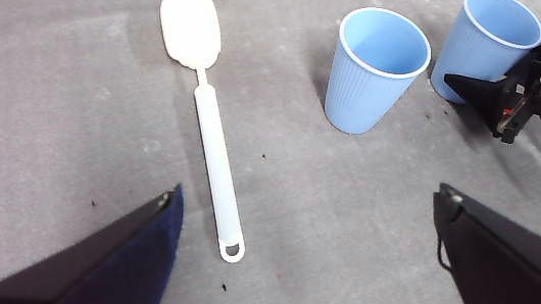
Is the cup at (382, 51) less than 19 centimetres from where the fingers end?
No

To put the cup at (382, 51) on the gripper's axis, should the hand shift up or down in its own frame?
Down

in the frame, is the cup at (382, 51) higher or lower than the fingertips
Higher

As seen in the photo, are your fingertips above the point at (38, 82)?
No

